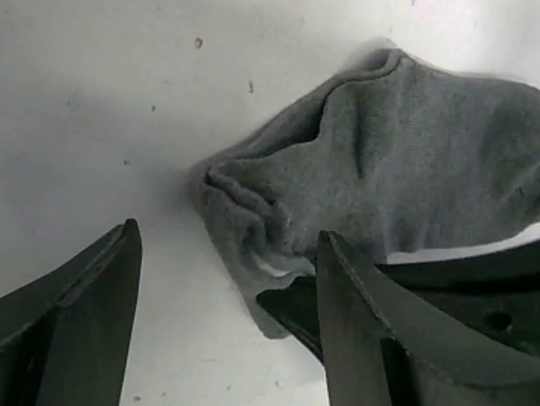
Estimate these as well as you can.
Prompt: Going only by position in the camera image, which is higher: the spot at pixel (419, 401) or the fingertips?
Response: the fingertips

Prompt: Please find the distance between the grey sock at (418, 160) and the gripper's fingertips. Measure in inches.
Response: 5.3 in

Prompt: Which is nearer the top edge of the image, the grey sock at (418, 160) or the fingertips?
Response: the grey sock at (418, 160)

